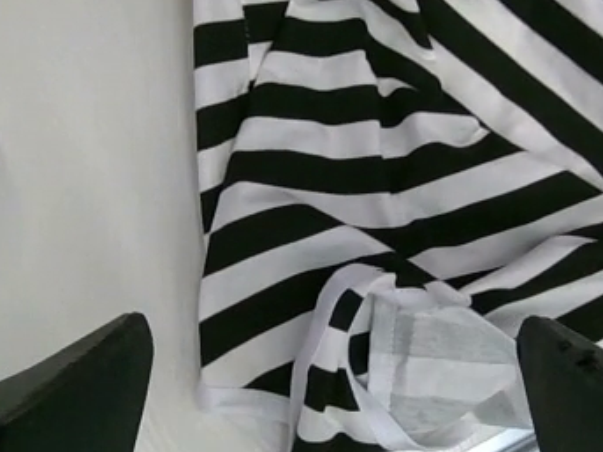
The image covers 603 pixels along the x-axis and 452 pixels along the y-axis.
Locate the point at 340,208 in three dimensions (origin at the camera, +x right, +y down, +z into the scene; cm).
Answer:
(2.0, -0.9, 35.6)

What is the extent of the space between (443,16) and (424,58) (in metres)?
0.03

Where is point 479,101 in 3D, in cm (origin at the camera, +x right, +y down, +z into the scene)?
(9.9, -7.0, 37.9)

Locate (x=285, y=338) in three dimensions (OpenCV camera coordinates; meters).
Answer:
(-0.007, 0.056, 0.339)

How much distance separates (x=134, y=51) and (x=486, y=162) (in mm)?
196

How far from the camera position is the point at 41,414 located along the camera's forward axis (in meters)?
0.10

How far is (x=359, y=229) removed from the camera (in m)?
0.36

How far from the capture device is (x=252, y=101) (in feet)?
1.17

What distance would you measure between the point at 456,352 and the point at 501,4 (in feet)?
0.64

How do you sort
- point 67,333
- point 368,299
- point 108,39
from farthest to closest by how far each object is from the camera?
point 108,39
point 67,333
point 368,299

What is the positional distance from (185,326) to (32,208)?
0.10 m

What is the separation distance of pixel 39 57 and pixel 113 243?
4.22 inches

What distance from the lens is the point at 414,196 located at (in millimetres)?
359

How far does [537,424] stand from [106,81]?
0.30 metres

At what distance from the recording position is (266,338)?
1.113ft

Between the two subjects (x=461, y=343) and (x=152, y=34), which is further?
(x=152, y=34)

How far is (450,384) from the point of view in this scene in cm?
32.9

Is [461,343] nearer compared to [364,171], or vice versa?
[461,343]

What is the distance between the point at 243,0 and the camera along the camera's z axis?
1.159 feet

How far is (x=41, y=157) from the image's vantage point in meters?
0.36

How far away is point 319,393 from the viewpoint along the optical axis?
0.31m

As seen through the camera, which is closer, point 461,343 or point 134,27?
point 461,343

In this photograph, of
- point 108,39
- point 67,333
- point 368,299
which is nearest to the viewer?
point 368,299
